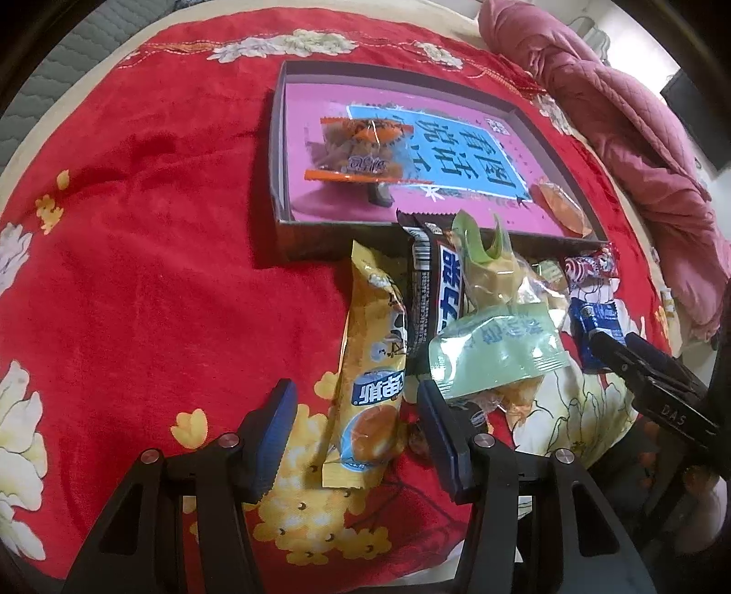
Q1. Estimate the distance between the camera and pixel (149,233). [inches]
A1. 5.1 in

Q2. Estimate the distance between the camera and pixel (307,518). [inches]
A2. 3.8 in

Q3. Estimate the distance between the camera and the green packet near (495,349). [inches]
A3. 4.9 in

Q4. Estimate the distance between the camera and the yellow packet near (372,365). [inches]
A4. 4.8 in

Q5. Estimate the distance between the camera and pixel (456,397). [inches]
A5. 4.9 in

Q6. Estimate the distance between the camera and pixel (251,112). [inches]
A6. 7.1 in

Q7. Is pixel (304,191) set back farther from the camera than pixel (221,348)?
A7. yes

